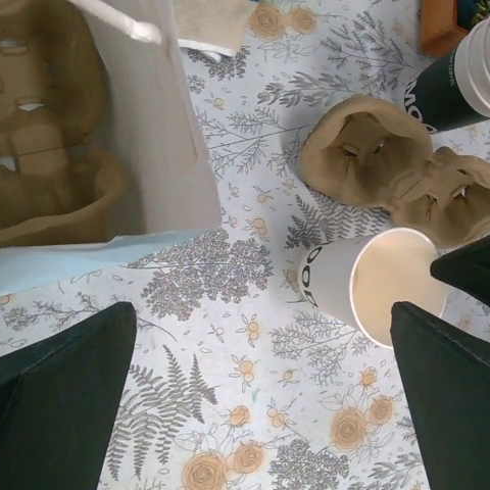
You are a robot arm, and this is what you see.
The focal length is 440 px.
Sideways direction for the beige napkin at (x=216, y=40) to reach alignment with the gripper, in image terms: right.
Looking at the cup, you'd find the gripper off to the left in this shot.
In this shot, the vertical image direction of the beige napkin at (x=216, y=40) with respect to the cup is up.
